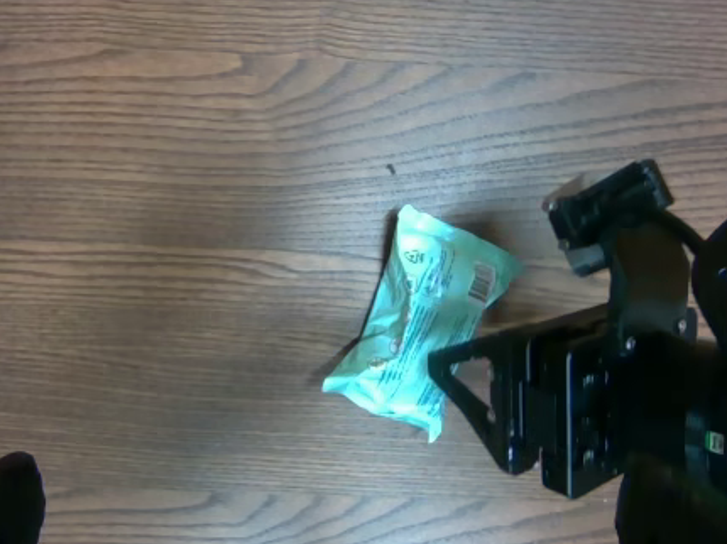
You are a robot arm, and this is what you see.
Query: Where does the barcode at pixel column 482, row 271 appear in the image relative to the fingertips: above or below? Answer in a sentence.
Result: The barcode at pixel column 482, row 271 appears above the fingertips in the image.
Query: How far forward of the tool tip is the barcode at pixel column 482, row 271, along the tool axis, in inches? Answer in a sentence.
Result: The fingertips would draw even with the barcode at pixel column 482, row 271 after a forward move of 9.2 inches.
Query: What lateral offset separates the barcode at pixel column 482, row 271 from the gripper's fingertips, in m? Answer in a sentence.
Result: I need to move sideways to line up with the barcode at pixel column 482, row 271, and the move is 0.097 meters right.
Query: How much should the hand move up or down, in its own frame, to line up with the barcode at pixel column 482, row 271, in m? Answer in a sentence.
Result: The gripper's vertical error to the barcode at pixel column 482, row 271, expressed in its own frame, is 0.063 meters down.
